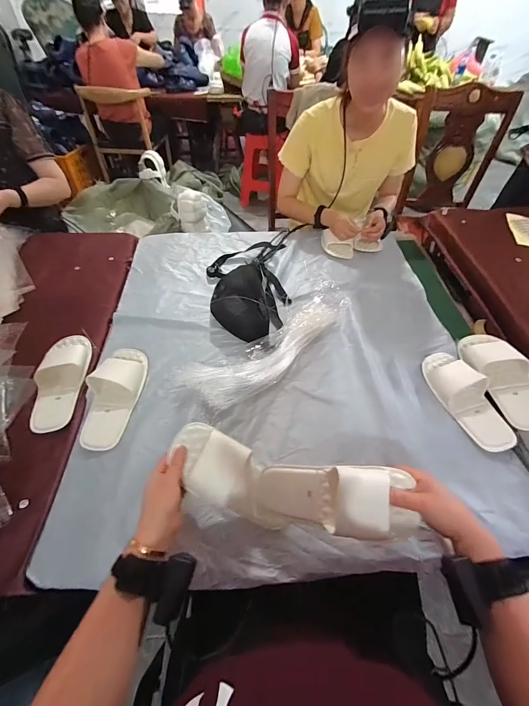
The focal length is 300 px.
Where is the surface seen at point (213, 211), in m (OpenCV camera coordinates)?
(-0.220, -0.613, 1.301)

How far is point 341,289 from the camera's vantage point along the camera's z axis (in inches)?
34.49

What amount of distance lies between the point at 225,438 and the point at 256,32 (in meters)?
2.472

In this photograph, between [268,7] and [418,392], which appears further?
[268,7]

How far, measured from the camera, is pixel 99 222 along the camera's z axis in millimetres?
1369

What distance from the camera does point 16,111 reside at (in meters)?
1.009

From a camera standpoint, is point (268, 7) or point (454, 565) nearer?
point (454, 565)

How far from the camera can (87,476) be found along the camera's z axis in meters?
0.544

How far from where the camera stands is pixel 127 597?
1.164 feet

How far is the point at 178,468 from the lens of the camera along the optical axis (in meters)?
0.456

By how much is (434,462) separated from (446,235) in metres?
0.697

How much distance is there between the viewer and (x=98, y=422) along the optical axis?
0.599m

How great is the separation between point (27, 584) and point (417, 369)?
0.820 metres

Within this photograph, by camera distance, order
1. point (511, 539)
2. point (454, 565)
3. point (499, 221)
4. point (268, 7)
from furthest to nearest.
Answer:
point (268, 7), point (499, 221), point (511, 539), point (454, 565)

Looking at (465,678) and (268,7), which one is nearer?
(465,678)

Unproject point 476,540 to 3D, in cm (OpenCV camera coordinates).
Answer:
(27.9, 24.6, 39.5)

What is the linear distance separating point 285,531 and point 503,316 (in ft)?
2.286

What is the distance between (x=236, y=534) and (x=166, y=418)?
0.851ft

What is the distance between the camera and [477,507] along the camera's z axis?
0.526m

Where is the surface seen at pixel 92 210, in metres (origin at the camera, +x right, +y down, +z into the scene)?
(-0.769, -0.635, 1.344)

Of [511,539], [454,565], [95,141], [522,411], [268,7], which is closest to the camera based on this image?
[454,565]

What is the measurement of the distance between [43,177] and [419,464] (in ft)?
4.921

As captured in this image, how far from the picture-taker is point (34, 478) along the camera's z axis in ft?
1.805
